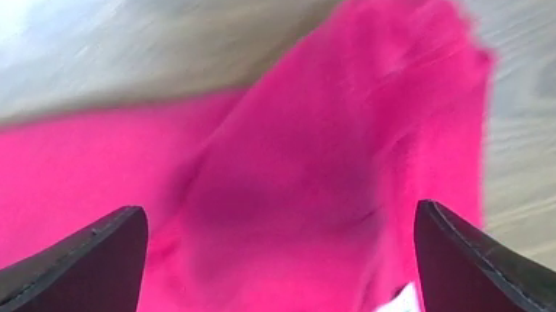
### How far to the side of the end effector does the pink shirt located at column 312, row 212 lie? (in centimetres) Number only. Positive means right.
1.0

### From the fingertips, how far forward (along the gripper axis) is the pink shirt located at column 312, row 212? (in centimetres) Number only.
2.3

